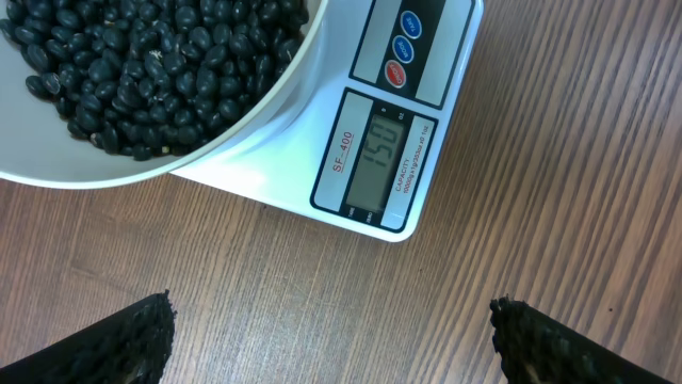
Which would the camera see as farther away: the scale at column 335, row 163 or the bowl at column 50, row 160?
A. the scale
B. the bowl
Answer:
A
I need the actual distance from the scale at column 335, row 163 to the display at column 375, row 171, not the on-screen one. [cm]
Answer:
2.3 cm.
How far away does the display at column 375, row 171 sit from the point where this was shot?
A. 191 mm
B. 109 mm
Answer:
A
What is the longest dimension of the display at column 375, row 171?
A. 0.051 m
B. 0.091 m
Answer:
A
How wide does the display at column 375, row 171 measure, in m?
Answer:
0.020 m.
